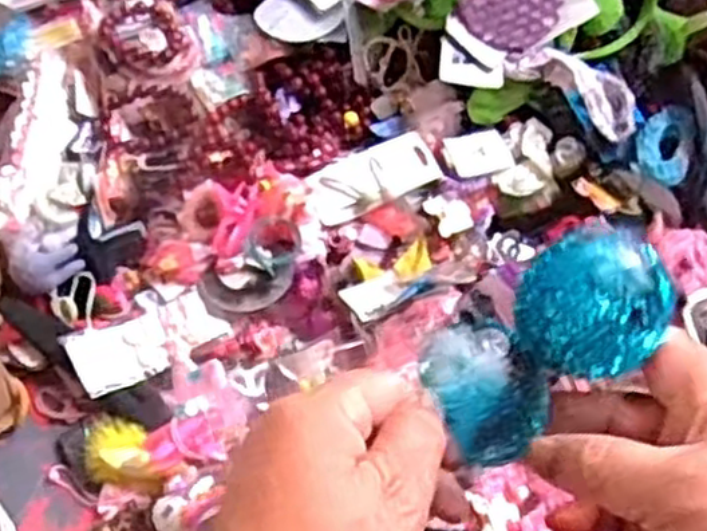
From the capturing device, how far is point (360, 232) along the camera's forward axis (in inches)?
36.61

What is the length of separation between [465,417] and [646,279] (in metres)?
0.078

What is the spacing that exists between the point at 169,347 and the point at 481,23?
1.458 feet

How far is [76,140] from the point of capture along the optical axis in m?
0.933

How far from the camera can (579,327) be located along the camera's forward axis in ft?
1.108

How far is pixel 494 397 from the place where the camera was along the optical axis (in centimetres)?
33.7

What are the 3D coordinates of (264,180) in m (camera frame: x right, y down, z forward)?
(-0.090, -0.085, 0.941)

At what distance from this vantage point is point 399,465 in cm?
29.5

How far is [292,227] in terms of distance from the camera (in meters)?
0.913

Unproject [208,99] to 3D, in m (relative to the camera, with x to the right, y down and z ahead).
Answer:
(-0.147, -0.166, 0.941)

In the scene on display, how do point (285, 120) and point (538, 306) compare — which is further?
point (285, 120)

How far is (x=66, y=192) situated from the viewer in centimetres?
89.9

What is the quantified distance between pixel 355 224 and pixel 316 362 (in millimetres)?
168

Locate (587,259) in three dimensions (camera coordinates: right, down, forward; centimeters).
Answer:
(8.1, -0.2, 33.4)

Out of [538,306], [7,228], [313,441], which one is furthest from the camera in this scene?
[7,228]

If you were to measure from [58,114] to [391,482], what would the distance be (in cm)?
75.5

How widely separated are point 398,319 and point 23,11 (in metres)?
0.520

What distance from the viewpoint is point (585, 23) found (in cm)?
97.0

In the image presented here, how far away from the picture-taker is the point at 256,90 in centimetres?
96.7

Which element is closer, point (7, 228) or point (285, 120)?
point (7, 228)

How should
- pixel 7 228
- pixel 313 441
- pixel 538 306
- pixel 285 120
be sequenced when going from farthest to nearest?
1. pixel 285 120
2. pixel 7 228
3. pixel 538 306
4. pixel 313 441

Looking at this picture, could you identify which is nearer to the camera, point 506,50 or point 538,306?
point 538,306

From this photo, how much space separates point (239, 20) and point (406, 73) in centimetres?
18.9
